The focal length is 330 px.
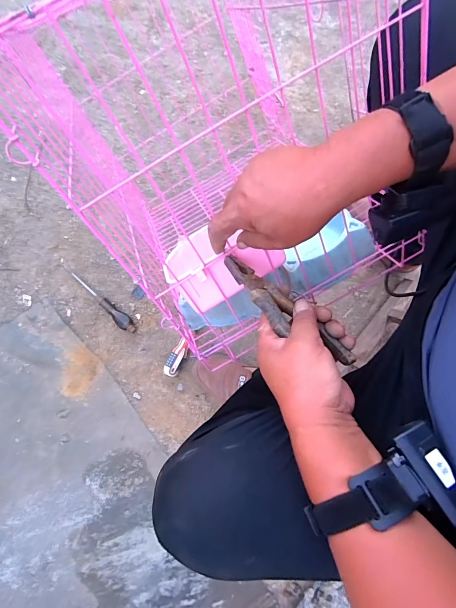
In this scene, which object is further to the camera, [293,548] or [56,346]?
[56,346]

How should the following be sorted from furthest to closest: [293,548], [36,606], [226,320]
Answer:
[36,606], [226,320], [293,548]

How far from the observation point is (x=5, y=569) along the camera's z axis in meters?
0.695

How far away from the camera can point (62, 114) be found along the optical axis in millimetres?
857

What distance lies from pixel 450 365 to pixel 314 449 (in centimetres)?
12.7

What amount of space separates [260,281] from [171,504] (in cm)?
23.3

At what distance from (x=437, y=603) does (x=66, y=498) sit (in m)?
0.752

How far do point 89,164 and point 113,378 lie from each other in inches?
20.59

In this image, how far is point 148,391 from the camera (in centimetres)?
76.7

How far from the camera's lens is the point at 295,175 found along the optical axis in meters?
0.267

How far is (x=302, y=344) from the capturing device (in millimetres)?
298

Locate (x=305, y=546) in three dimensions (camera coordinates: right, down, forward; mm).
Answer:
(68, 213, 292)

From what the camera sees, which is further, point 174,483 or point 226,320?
point 226,320

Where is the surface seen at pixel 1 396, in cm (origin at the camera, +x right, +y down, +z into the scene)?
(-51.2, 20.9, 75.3)

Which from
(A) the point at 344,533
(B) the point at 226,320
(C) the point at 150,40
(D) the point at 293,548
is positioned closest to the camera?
(A) the point at 344,533

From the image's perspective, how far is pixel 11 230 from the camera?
822 mm

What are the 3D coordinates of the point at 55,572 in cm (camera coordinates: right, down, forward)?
(-36.1, 56.1, 69.7)

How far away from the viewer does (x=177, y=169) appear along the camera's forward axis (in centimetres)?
83.8

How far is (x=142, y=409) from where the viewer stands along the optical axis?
0.760 metres

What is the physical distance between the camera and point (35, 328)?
78.7 centimetres

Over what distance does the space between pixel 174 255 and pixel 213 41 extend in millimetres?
768

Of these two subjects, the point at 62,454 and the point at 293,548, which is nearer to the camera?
the point at 293,548

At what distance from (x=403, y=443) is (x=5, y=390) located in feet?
2.666
